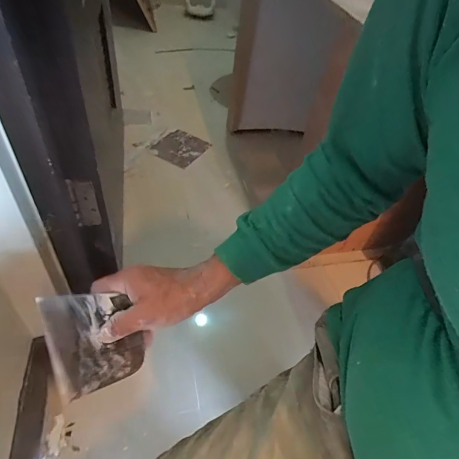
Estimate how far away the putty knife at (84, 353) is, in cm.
40.2
